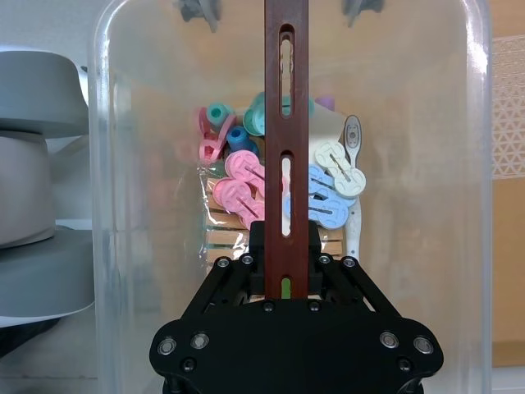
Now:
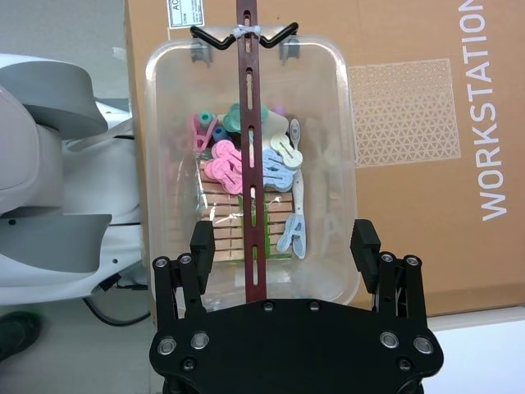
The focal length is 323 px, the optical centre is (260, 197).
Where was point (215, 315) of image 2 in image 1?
on the gripper
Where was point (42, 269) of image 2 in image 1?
[23, 317]
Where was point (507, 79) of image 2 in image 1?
out of view
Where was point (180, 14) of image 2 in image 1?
out of view
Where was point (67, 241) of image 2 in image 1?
[53, 281]
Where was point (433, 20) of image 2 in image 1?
out of view
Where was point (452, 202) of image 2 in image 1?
out of view
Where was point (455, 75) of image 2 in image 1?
out of view
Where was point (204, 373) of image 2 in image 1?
on the gripper
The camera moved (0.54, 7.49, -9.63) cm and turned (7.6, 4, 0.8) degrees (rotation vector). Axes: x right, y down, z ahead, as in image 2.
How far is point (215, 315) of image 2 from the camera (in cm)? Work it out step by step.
In image 1: it moves with the camera, so can't triangulate
Estimated depth: about 11.9 cm
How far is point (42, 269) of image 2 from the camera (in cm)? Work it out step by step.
In image 1: (23, 317)
Lens distortion: small
Without the rotation = (23, 317) rotated by (-7.6, -4, -0.8) degrees = (-29, 382)
Disparity in y = 382 - 269 = 113 px
Pixels from centre = 382 - 197 = 185 px
Depth = (focal length * move down - pixels from centre * move ahead) / disparity = (323 * 7.49 - 185 * (-9.63)) / 113 = (2419.27 - (-1781.55)) / 113 = 4200.82 / 113 = 37.2 cm
